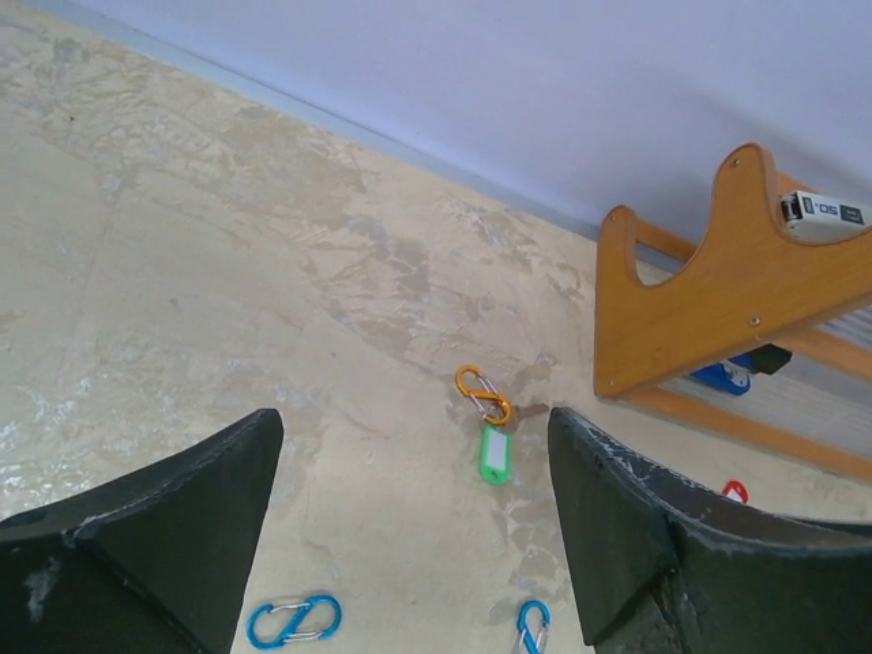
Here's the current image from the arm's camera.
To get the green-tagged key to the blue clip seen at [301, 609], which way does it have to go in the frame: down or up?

down

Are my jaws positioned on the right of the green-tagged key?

No.

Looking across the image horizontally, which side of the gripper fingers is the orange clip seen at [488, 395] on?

right

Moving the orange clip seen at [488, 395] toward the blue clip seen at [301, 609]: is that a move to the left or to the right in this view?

left

